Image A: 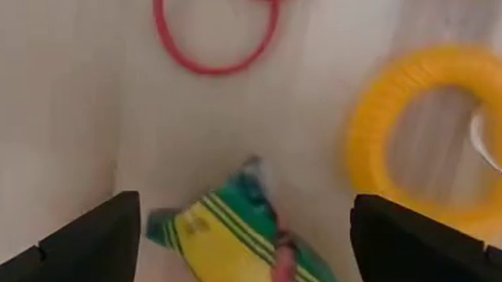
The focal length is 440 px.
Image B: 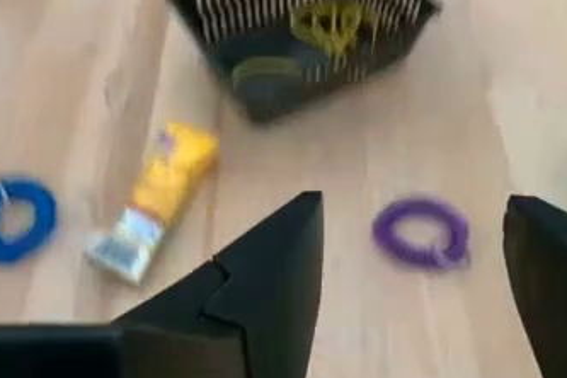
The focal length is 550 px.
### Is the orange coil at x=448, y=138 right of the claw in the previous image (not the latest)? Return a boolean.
true

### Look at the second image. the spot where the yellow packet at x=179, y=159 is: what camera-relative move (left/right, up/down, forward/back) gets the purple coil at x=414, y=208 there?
left 0.135 metres, up 0.031 metres, back 0.016 metres

